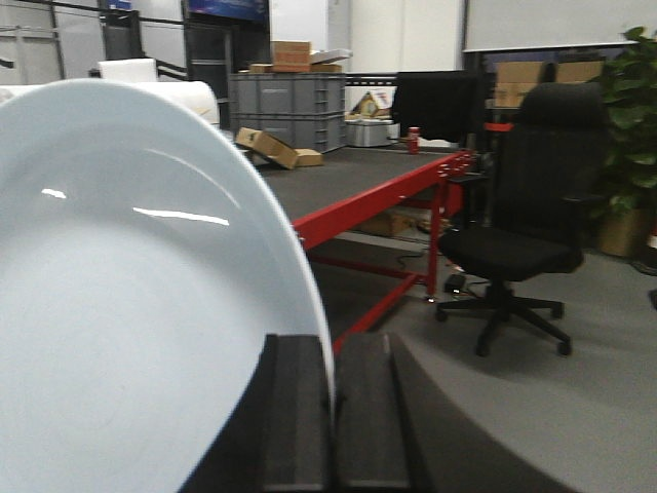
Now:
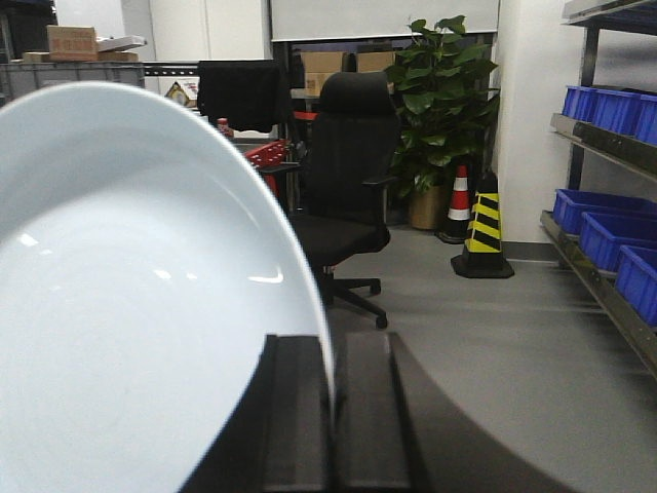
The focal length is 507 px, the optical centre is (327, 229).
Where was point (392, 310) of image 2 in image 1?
[575, 337]
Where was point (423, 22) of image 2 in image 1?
[640, 29]
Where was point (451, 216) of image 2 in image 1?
[651, 243]
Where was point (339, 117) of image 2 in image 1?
[537, 129]
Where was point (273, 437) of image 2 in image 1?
on the gripper
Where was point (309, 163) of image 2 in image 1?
[493, 175]
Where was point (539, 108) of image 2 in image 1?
out of view
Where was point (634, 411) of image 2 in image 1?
out of view
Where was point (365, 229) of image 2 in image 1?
[556, 247]
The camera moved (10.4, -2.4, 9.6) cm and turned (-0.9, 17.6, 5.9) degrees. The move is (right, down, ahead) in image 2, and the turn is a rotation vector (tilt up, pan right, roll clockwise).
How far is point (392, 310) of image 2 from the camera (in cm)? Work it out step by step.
Same point in image 1: (575, 337)
Lens distortion: small
With the camera's turn undone = (575, 337) rotated by (0.9, -17.6, -5.9) degrees = (410, 303)
Disparity in x = 410 − 392 = 18 px
Pixels from centre = 410 − 327 = 83 px
Depth = (focal length × move right − pixels from centre × move ahead) ÷ disparity = (507 × 10.4 − 83 × 9.6) ÷ 18 = (5272.8 − 796.8) ÷ 18 = 4476 ÷ 18 = 248.7 cm
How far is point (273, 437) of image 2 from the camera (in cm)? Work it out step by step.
Same point in image 1: it moves with the camera, so can't triangulate
Estimated depth ≈ 8.1 cm
